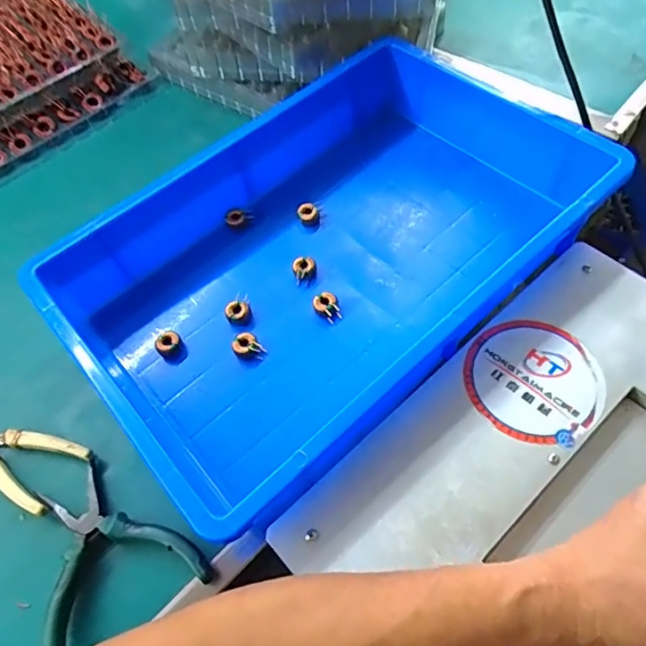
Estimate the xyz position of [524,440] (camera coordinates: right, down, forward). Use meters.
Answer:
(0.139, 0.081, 0.362)

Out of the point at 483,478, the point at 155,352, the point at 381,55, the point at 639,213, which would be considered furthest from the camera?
the point at 639,213

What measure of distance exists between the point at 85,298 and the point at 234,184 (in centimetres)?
17.5

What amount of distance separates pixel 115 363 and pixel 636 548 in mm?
408

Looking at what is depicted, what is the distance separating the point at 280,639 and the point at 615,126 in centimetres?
59.3

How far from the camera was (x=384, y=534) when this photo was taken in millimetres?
338

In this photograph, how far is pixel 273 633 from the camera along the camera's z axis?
263 millimetres

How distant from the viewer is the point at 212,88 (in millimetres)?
661

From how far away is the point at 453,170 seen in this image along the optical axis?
0.554 metres

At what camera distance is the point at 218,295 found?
1.584 feet

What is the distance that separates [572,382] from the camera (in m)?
0.380

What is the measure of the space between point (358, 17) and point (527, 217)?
287 millimetres

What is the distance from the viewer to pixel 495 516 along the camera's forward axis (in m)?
0.337

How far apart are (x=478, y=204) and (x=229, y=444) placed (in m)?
0.332

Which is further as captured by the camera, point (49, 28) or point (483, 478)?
point (49, 28)

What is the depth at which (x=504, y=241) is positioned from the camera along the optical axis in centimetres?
49.1

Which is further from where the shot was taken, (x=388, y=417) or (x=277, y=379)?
(x=277, y=379)

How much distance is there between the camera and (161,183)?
1.546ft

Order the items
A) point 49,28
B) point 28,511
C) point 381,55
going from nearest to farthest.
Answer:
point 28,511 < point 381,55 < point 49,28

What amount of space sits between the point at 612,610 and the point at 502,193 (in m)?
0.386

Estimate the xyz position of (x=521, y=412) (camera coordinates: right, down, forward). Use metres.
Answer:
(0.141, 0.064, 0.371)

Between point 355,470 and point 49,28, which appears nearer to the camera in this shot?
point 355,470

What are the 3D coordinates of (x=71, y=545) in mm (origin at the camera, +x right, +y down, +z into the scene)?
(-177, 157, 373)
